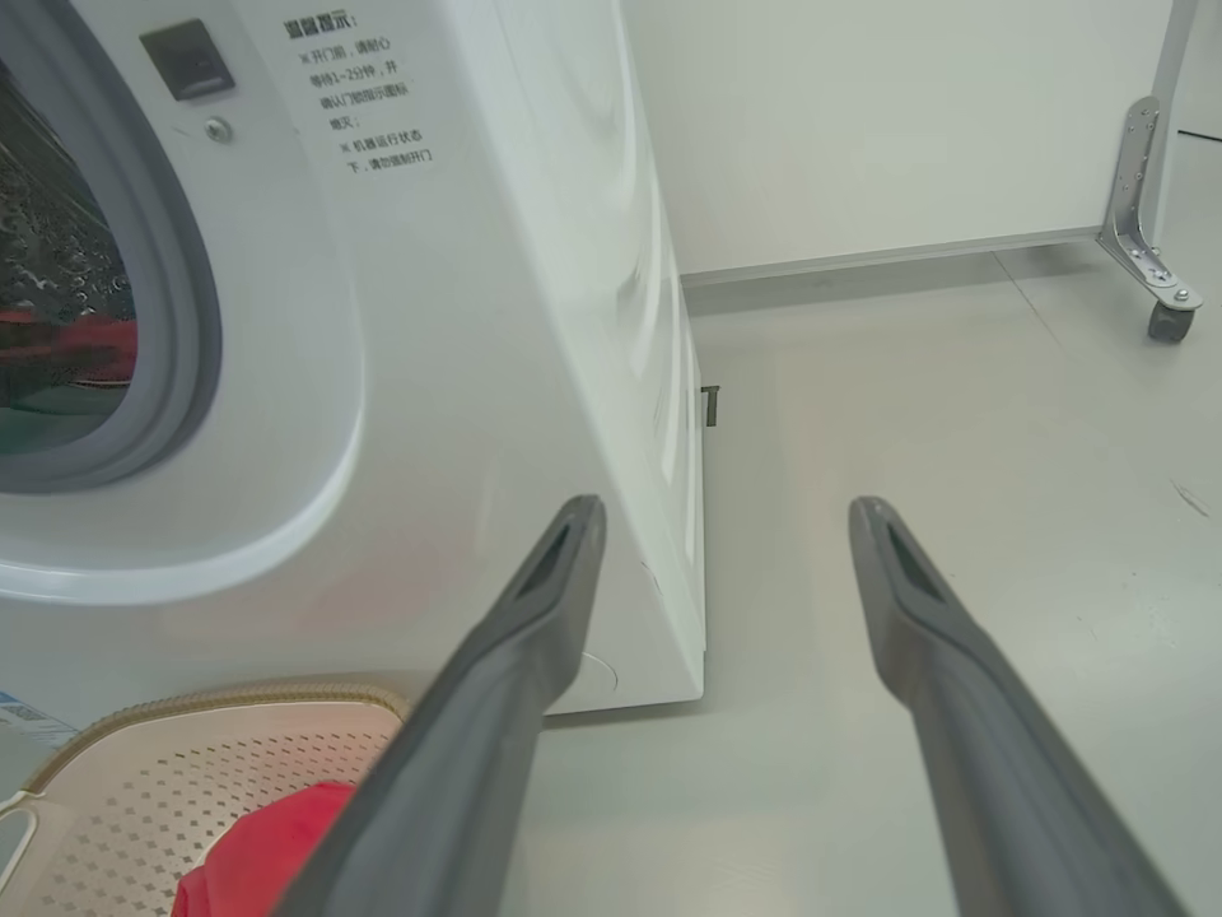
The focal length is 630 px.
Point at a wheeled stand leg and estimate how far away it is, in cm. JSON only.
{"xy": [1124, 243], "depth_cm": 77.1}
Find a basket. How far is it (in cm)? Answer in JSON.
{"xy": [190, 759], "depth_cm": 41.4}
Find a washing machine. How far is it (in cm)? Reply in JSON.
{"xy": [280, 252], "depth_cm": 23.0}
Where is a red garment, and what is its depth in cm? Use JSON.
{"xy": [236, 883], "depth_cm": 37.4}
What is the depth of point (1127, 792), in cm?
39.9
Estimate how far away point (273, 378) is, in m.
0.270
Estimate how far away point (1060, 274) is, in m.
0.858
